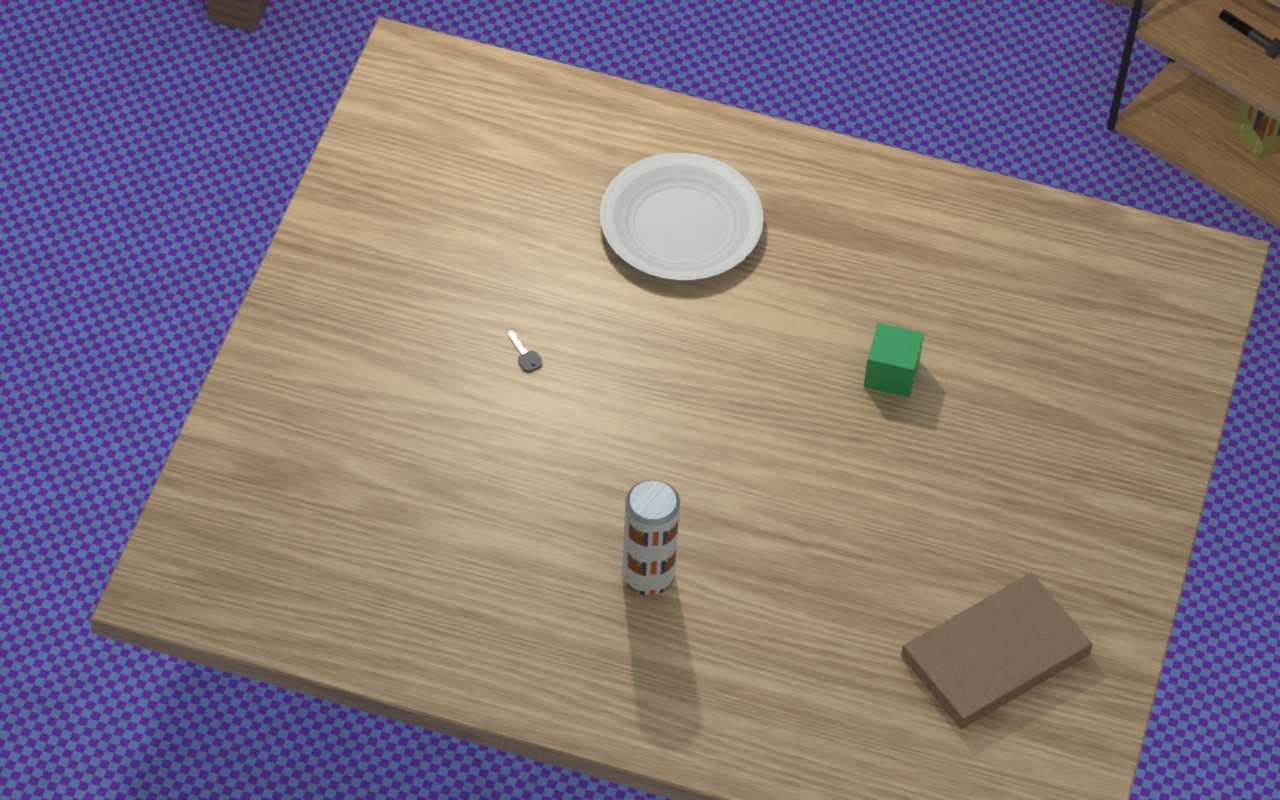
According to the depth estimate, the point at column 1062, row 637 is 3.34 m from the camera.
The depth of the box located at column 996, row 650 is 3.33 m.
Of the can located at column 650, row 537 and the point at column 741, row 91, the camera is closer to the can located at column 650, row 537.
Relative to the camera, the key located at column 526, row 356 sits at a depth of 3.54 m.
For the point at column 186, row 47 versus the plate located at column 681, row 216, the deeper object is the point at column 186, row 47.
